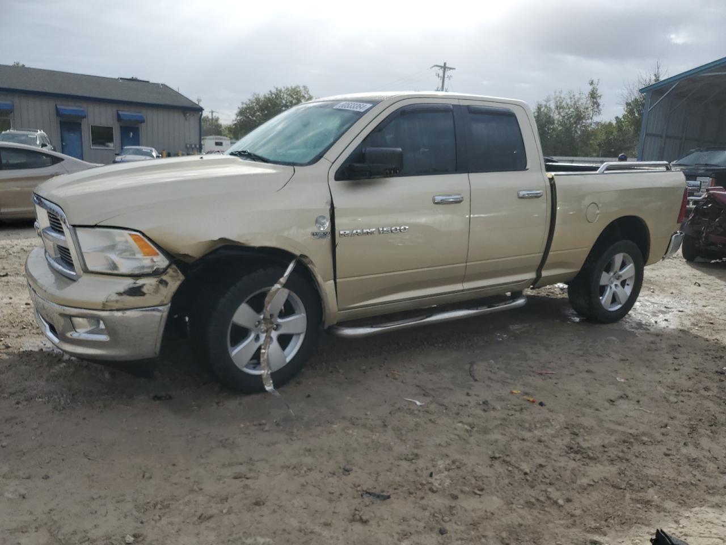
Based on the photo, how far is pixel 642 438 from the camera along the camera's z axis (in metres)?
3.54

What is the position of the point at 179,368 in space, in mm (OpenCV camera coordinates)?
(-1281, 671, 4195)

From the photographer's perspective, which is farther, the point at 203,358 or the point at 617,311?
the point at 617,311

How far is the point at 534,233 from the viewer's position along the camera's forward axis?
16.0 ft

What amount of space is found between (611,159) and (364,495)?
1604 inches

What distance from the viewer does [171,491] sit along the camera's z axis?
2797 mm

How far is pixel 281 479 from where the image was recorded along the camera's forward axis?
9.64ft

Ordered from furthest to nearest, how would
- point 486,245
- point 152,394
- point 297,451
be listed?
point 486,245, point 152,394, point 297,451

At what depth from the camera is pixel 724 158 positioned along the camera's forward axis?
45.4 ft

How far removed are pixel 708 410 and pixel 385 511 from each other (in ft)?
8.27

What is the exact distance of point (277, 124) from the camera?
4699mm

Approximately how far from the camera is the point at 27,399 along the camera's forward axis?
3617 millimetres

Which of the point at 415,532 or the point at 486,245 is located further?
the point at 486,245

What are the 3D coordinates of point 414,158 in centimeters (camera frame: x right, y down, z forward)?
(37, -81, 429)

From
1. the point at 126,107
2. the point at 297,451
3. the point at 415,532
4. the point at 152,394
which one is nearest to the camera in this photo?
the point at 415,532

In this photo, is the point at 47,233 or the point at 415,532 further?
the point at 47,233

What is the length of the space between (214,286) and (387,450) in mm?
1376

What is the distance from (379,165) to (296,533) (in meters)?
2.21

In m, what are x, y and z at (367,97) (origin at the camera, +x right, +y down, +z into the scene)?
(0.03, -1.26, 4.35)

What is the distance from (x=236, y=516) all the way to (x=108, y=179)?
83.5 inches

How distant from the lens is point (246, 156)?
4.36m

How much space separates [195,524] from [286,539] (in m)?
0.40

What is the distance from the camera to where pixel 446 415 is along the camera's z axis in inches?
146
